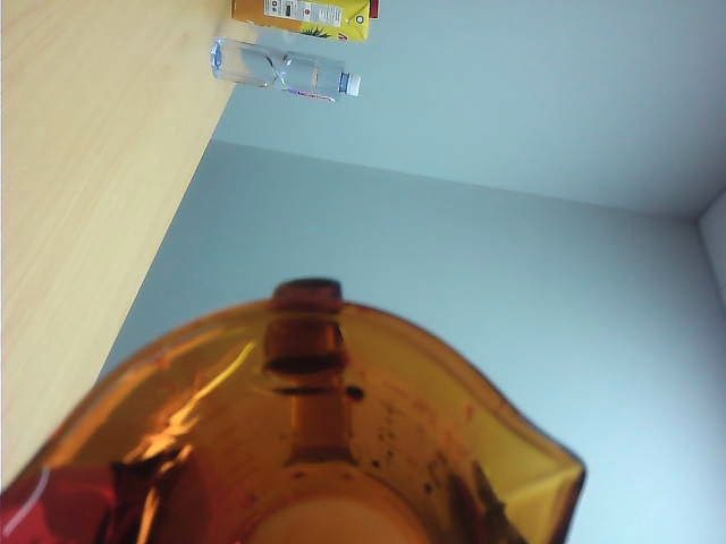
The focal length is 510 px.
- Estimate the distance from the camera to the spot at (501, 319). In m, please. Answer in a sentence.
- The photo places the spot at (501, 319) at a depth of 2.12 m.
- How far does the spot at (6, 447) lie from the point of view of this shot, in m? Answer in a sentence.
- The distance from the camera to the spot at (6, 447) is 0.45 m.
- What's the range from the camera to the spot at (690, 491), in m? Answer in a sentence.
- From where the picture was taken, the spot at (690, 491) is about 1.75 m away.
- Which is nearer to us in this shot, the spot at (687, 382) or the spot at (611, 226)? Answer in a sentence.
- Of the spot at (687, 382) and the spot at (611, 226), nearest the camera position is the spot at (687, 382).
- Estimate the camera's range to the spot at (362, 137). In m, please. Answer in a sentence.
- The spot at (362, 137) is at a depth of 2.44 m.
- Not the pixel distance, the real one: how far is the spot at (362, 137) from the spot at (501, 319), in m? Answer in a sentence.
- Taking depth into account, the spot at (362, 137) and the spot at (501, 319) are 1.06 m apart.
